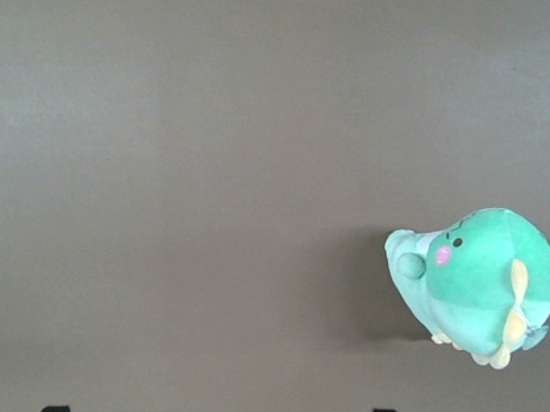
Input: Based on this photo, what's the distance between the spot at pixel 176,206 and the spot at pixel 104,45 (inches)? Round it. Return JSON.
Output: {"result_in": 8}
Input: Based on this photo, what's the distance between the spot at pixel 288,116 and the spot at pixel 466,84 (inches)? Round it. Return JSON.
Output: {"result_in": 8}
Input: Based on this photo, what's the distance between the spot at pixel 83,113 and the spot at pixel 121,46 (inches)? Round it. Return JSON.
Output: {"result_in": 3}
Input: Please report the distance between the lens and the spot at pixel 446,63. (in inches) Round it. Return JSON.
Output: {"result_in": 22}
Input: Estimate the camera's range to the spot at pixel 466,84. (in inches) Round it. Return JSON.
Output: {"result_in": 22}
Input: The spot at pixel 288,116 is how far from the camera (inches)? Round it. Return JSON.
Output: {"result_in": 22}
